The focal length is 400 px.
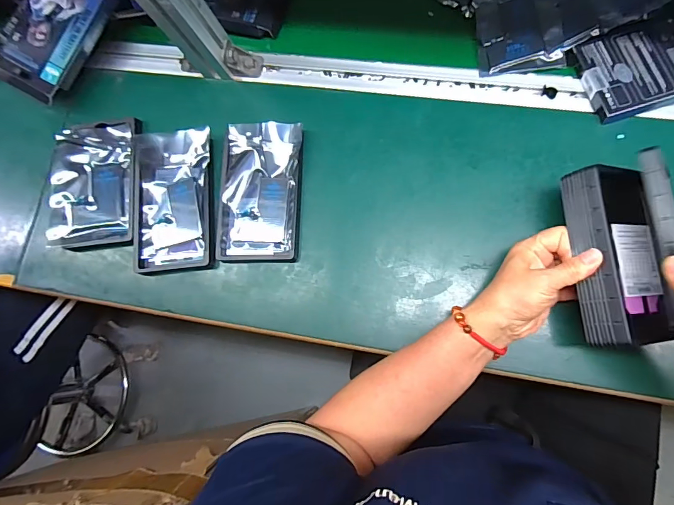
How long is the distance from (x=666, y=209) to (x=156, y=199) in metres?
0.523

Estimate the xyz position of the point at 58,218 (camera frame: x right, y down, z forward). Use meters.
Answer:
(-0.330, -0.041, 0.521)

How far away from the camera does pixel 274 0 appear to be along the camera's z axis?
522mm

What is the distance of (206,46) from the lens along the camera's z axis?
47.1cm

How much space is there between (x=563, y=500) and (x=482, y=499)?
6.2 cm

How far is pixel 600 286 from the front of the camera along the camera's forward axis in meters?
0.328

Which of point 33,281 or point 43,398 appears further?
point 43,398

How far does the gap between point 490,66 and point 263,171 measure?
0.296 meters

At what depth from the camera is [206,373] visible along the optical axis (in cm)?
118.6

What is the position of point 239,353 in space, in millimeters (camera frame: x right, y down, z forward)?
(-271, 286, 1177)

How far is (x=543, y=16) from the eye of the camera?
1.445ft

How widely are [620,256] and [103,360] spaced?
137.8cm

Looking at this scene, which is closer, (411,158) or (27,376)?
(411,158)

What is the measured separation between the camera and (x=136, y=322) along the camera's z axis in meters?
1.314

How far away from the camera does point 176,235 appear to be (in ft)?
1.623

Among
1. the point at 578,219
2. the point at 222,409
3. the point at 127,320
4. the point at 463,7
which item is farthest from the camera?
the point at 127,320

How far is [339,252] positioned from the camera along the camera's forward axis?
0.459 m

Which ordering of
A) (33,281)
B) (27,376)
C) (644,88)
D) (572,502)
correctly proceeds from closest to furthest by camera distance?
(572,502), (644,88), (33,281), (27,376)

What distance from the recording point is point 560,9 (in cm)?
43.5

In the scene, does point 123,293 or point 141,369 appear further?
point 141,369

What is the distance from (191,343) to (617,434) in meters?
1.068

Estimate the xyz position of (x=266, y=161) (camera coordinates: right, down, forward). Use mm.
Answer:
(-81, -108, 488)

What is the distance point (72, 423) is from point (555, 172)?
1.390 m
